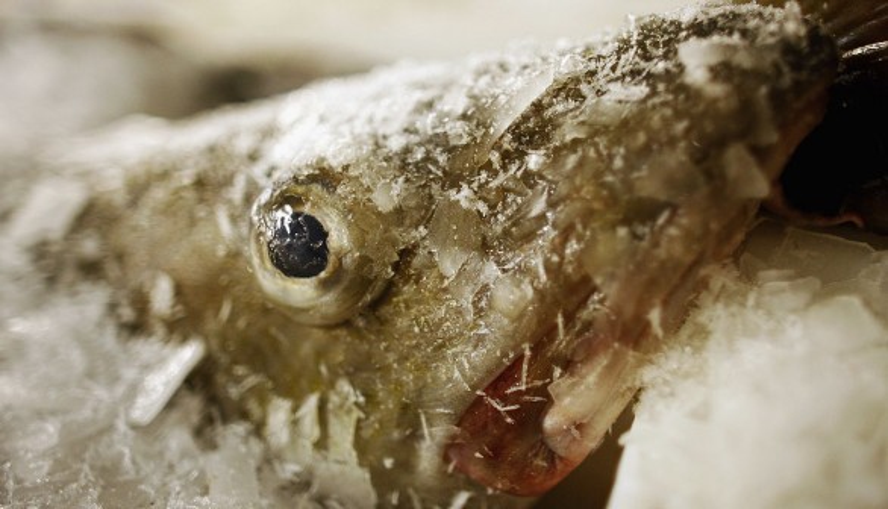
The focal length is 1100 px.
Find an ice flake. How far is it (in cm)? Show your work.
Pixel: (164, 380)
Opposite edges: (131, 423), (197, 340)
Size in pixels = sqrt((197 - 131)**2 + (423 - 340)**2) = 106 px
Actual size ~ 1.4 cm
Depth = focal length * actual size / size in pixels = 1100 * 1.4 / 106 = 14.5 cm
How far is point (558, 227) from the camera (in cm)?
11.3
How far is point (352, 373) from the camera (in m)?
0.13
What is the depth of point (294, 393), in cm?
13.7
